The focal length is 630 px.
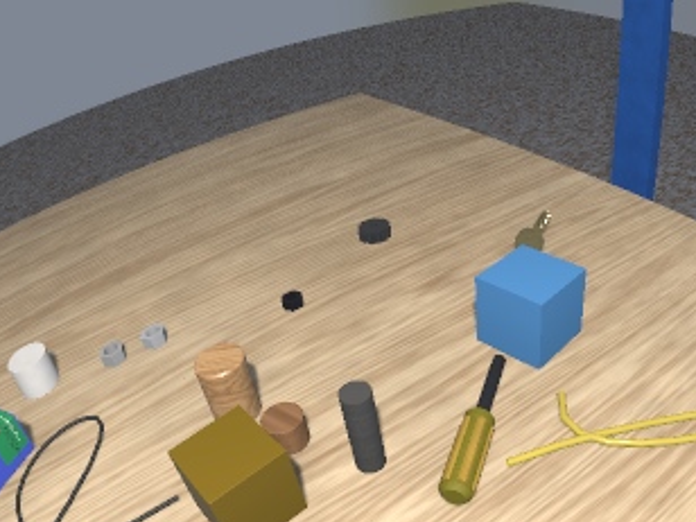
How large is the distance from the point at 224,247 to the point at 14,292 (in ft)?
0.805

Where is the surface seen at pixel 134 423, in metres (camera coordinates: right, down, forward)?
(-0.153, 0.107, 0.414)

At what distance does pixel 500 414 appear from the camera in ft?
1.198

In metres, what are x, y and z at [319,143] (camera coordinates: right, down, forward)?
(-0.040, -0.154, 0.821)

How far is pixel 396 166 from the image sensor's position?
0.717m

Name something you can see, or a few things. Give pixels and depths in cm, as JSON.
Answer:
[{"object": "cylinder", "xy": [362, 425], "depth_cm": 32.4}, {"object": "block", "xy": [240, 480], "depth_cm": 29.3}, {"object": "screwdriver", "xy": [471, 444], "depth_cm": 32.4}]

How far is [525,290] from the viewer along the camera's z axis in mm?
382

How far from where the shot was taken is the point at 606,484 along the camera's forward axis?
30.4cm

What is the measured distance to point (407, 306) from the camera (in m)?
0.478

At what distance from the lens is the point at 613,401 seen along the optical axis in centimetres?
35.7

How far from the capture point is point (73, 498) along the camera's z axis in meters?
0.360

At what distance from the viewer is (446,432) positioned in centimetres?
36.0
